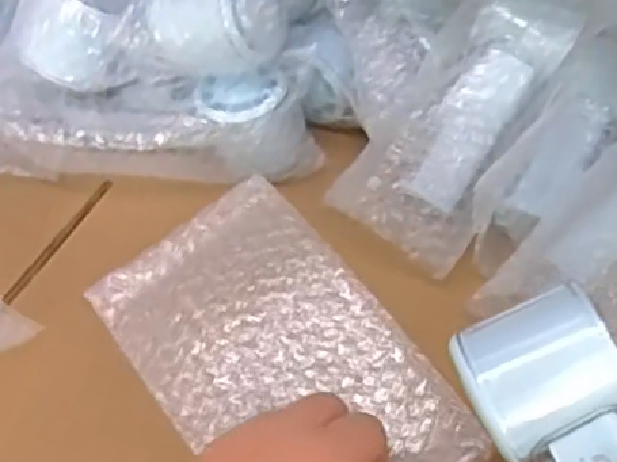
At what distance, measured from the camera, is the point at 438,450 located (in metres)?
0.366

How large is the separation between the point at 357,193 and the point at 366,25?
120 millimetres

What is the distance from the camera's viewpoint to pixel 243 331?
414mm

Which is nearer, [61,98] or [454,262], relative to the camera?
[454,262]

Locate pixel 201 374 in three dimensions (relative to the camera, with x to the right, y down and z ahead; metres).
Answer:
(-0.054, 0.075, 0.409)

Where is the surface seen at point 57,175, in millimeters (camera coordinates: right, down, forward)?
(-161, -35, 537)

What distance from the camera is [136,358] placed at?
1.406ft

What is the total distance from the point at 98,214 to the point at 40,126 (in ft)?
0.218

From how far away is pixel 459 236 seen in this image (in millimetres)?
431

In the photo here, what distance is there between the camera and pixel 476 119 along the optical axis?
1.397 feet

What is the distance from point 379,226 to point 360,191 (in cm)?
2.6

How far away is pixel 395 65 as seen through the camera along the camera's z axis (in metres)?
0.480

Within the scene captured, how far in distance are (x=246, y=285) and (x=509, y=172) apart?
0.155 metres

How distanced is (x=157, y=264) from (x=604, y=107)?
0.930ft

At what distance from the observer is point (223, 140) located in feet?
1.571

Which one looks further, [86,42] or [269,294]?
[86,42]

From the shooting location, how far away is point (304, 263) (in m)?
0.427

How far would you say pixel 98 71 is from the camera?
0.483 metres

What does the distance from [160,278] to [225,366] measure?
71mm

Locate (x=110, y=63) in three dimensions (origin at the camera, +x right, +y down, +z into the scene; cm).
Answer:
(-11.4, -9.8, 48.3)
